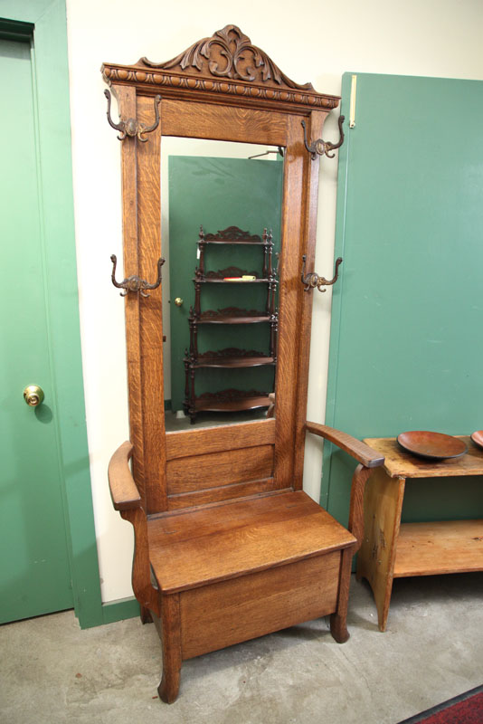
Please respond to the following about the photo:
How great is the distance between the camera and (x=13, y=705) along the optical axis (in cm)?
164

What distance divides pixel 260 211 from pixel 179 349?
0.64 meters

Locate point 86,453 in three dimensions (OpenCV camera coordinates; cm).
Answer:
(-62, 37, 187)

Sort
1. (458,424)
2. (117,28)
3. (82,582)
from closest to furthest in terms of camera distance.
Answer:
(117,28) < (82,582) < (458,424)

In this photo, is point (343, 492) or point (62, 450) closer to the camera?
point (62, 450)

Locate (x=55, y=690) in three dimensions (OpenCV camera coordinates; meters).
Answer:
(-0.68, 1.20, 1.70)

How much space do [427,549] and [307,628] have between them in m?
0.65

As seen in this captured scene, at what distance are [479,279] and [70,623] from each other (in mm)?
2433

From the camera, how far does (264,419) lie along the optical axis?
6.70 ft

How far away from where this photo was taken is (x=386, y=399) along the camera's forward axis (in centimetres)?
224

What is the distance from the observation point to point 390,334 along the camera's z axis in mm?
2178

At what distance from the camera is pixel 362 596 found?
2.21 meters

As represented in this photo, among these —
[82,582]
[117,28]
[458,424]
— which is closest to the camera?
[117,28]

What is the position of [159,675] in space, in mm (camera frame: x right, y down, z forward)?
(-311, 1191, 1769)

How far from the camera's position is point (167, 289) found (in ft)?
5.93

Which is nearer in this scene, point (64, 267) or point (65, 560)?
point (64, 267)

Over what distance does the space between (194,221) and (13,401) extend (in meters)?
1.01

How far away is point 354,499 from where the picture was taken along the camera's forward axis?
1.86 m

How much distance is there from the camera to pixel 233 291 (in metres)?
1.88

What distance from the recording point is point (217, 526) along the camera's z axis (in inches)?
72.1

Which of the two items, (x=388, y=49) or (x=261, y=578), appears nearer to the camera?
(x=261, y=578)

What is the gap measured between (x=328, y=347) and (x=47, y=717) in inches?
69.3

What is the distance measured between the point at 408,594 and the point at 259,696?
93 cm
